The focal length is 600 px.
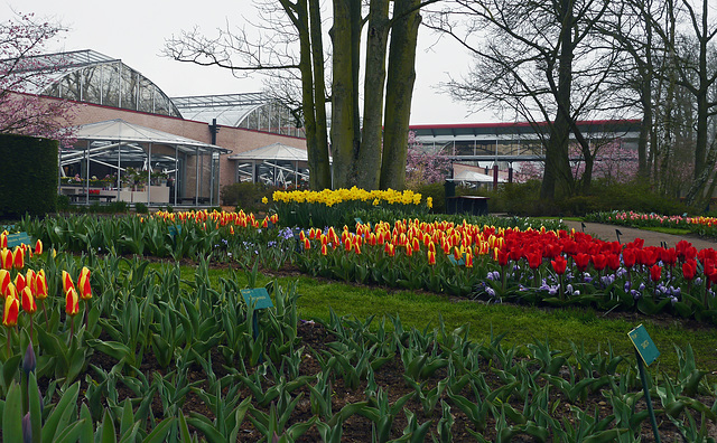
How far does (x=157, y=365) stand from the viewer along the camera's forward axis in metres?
2.76

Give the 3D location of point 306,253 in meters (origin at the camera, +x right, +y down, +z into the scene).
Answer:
(-0.52, 0.32, 5.99)

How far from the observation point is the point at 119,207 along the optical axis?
52.3ft

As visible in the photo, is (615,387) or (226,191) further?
(226,191)

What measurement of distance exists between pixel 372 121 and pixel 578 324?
7592mm

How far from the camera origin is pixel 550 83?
1507 centimetres

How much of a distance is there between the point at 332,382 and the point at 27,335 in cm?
120

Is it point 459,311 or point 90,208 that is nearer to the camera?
point 459,311

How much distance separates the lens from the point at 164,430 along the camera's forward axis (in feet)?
4.63

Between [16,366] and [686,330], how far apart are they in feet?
12.3

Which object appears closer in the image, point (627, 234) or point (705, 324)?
point (705, 324)

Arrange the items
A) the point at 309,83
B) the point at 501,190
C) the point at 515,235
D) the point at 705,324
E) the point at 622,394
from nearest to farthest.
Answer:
the point at 622,394 → the point at 705,324 → the point at 515,235 → the point at 309,83 → the point at 501,190

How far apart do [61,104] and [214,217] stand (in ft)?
41.1

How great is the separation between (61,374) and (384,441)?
134 centimetres

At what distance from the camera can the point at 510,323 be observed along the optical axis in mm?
3943

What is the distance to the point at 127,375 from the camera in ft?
8.38

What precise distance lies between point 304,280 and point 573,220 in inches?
416

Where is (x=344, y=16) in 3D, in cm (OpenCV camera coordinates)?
(-26, -387, 1127)

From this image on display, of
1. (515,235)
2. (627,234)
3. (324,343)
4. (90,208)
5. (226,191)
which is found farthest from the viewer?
(226,191)

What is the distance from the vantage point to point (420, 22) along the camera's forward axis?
11.9 m

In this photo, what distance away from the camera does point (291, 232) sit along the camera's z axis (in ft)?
22.1

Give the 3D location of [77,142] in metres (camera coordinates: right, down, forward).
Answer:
(-11.13, -3.13, 23.78)

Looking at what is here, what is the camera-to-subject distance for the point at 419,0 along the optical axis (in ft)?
37.6
